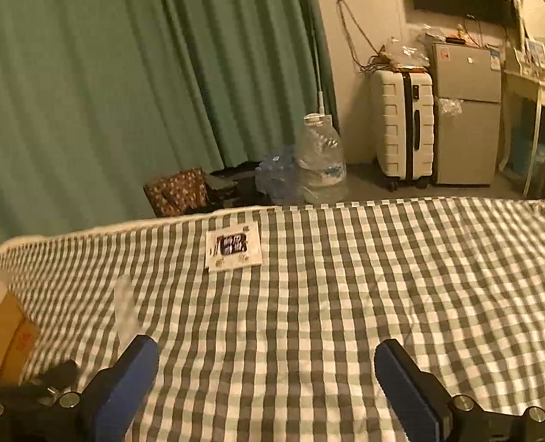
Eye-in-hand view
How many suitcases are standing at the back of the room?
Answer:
One
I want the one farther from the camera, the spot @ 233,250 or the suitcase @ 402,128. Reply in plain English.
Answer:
The suitcase is more distant.
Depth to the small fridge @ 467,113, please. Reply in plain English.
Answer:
113.0 cm or so.
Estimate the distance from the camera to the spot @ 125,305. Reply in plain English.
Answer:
Maybe 27.2 cm.
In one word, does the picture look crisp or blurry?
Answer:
Blurry
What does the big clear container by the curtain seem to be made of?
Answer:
Clear plastic
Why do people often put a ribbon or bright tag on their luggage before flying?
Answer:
To spot it easily
